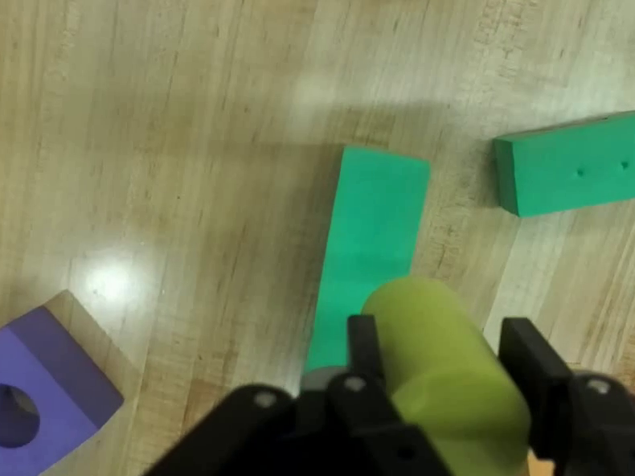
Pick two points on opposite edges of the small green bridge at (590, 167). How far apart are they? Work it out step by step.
Real size ≈ 4.0 cm
Edge pixels: (581, 120), (597, 204)
Size in pixels = √((597 − 581)² + (204 − 120)²) = 86 px
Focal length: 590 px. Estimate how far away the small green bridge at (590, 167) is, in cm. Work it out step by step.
Distance = focal length × real size / size in pixels = 590 × 4.0 / 86 = 27.4 cm
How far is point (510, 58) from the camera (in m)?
0.299
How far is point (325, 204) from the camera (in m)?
0.323
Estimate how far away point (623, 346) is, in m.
0.333
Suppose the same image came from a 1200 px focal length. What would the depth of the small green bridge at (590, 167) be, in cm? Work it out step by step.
Distance = focal length × real size / size in pixels = 1200 × 4.0 / 86 = 55.8 cm
